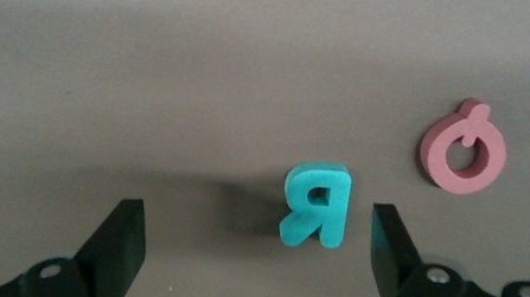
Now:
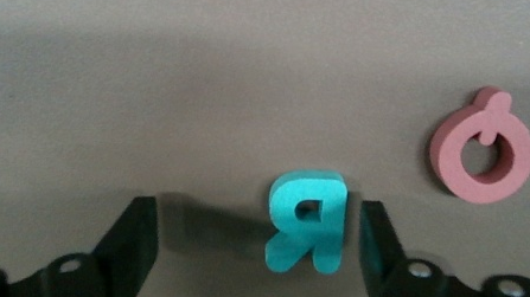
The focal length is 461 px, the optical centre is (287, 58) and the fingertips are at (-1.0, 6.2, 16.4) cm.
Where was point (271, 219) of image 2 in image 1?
[287, 202]
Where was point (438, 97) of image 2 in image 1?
[428, 103]
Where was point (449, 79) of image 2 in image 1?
[440, 91]
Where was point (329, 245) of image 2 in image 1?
[334, 225]
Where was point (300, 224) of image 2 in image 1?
[311, 207]
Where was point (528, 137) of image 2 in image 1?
[501, 141]
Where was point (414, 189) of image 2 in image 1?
[405, 180]
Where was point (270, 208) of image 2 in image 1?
[286, 193]
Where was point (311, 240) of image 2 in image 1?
[319, 221]
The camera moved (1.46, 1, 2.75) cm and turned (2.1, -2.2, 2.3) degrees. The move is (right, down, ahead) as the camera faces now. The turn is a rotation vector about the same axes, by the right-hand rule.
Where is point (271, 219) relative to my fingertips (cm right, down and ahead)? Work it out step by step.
Same point in image 1: (287, 202)
Lens distortion: small
With the camera's turn undone = (287, 202) rotated by (-2.1, 2.2, -2.3) degrees = (311, 220)
Disparity in x = 311 - 271 = 40 px
Pixels from centre = 311 - 287 = 24 px
Depth = (focal length * move right - pixels from centre * move ahead) / disparity = (461 * 1.46 - 24 * 2.75) / 40 = (673.06 - 66) / 40 = 607.06 / 40 = 15.2 cm
Right of the camera = (x - centre x) * depth / focal length = (271 - 287) * 15.2 / 461 = -0.5 cm
Down from the camera = (y - centre y) * depth / focal length = (219 - 58) * 15.2 / 461 = 5.3 cm
Offset = (right, down, depth) - fingertips = (-0.5, 5.3, 15.2) - (-1.0, 6.2, 16.4) = (0.5, -0.9, -1.2) cm
Is that point where the fingertips would close? yes
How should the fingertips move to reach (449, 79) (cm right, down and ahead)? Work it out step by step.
Same point in image 1: (440, 91)
Lens distortion: small
With the camera's turn undone = (440, 91) rotated by (-2.1, 2.2, -2.3) degrees = (462, 102)
Disparity in y = 102 - 79 = 23 px
Pixels from centre = 102 - 58 = 44 px
Depth = (focal length * move down - pixels from centre * move ahead) / disparity = (461 * 1 - 44 * 2.75) / 23 = (461 - 121) / 23 = 340 / 23 = 14.8 cm
Right of the camera = (x - centre x) * depth / focal length = (449 - 287) * 14.8 / 461 = 5.2 cm
Down from the camera = (y - centre y) * depth / focal length = (79 - 58) * 14.8 / 461 = 0.7 cm
Offset = (right, down, depth) - fingertips = (5.2, 0.7, 14.8) - (-1.0, 6.2, 16.4) = (6.2, -5.5, -1.6) cm
Is that point where the fingertips would close? no
